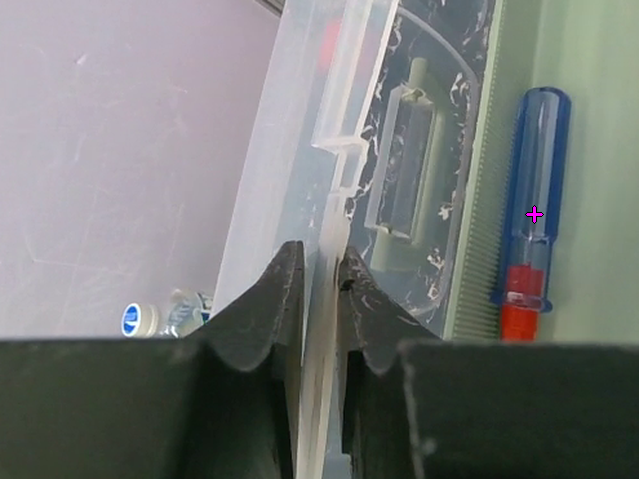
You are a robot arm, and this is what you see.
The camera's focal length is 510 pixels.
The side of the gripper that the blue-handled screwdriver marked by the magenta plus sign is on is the right.
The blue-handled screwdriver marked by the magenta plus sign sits 28 cm from the camera.
